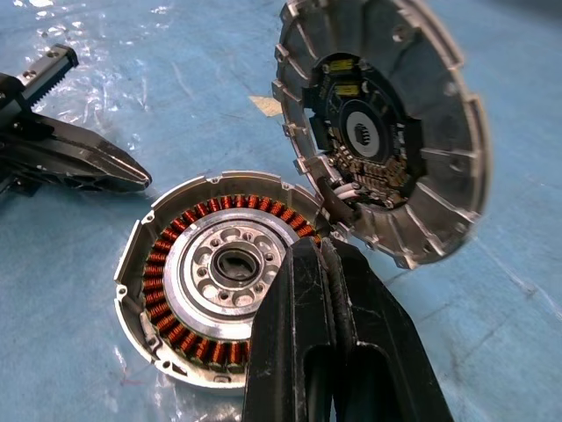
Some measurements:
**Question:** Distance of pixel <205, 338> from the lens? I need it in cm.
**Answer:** 13.0 cm

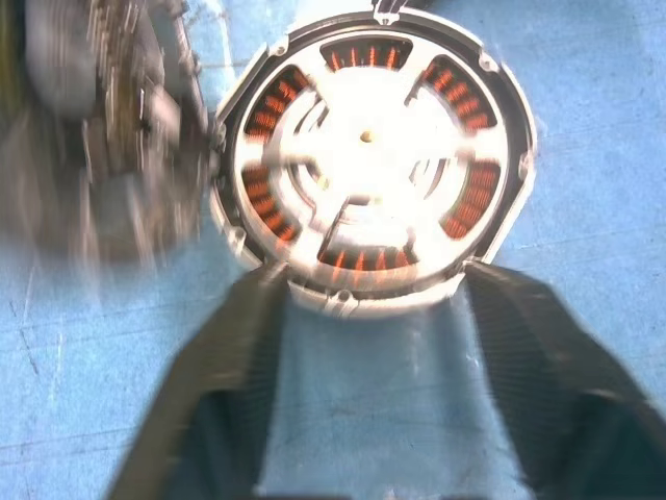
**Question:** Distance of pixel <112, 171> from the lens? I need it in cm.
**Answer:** 8.6 cm

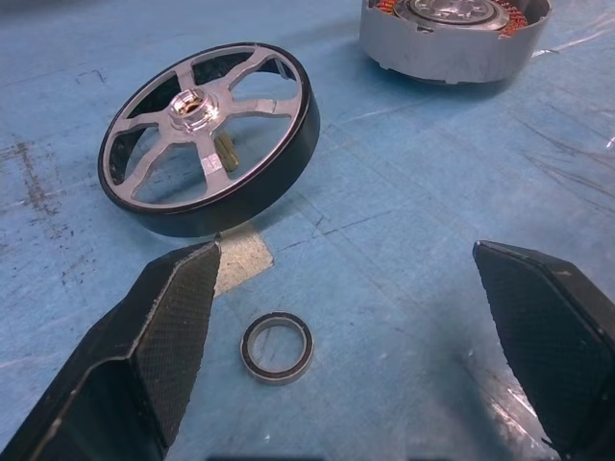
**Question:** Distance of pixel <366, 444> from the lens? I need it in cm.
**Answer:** 9.2 cm

